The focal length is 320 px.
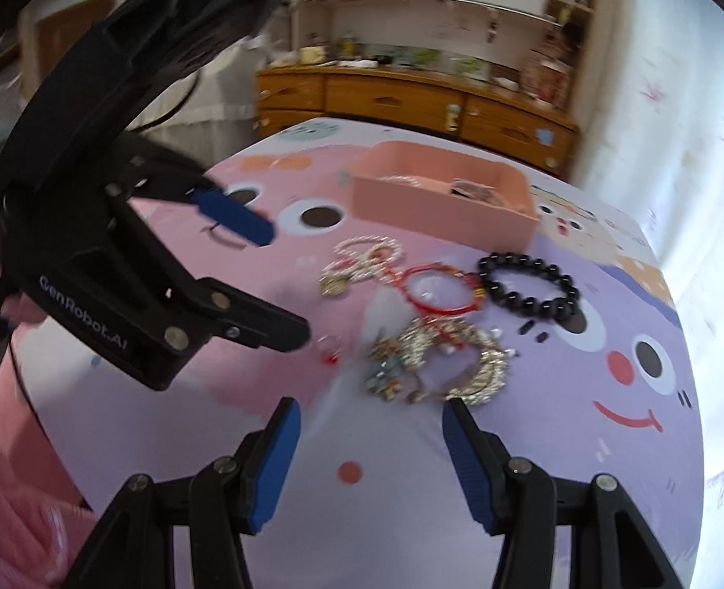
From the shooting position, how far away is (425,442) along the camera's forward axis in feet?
0.511

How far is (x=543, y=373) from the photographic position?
7.33 inches

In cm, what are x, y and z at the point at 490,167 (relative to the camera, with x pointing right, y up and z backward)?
(15.2, 15.6, -33.3)

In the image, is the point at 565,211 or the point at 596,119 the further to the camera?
the point at 596,119

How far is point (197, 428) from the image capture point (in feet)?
0.508

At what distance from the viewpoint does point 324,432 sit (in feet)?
0.523

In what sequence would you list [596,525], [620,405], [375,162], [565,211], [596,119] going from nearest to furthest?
1. [596,525]
2. [620,405]
3. [375,162]
4. [565,211]
5. [596,119]

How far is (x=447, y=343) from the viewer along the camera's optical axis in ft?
0.645

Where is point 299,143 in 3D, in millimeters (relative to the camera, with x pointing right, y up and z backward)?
(-102, 246, -461)

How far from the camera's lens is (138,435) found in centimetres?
14.6

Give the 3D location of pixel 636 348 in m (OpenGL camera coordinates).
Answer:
(0.252, -0.042, -0.202)

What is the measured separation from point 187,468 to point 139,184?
15.5 cm

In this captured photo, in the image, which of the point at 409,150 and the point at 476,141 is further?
the point at 476,141

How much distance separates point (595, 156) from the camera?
1.543 ft

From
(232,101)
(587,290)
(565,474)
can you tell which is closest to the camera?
(565,474)

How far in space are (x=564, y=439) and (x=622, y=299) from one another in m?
0.195

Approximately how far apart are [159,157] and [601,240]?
0.465 metres

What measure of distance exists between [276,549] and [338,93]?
1.180 metres

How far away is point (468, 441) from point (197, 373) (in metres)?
0.171

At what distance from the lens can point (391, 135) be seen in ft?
1.646

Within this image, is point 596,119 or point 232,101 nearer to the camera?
point 596,119

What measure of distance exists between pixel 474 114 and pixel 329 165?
664mm

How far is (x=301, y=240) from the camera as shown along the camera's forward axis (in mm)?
277
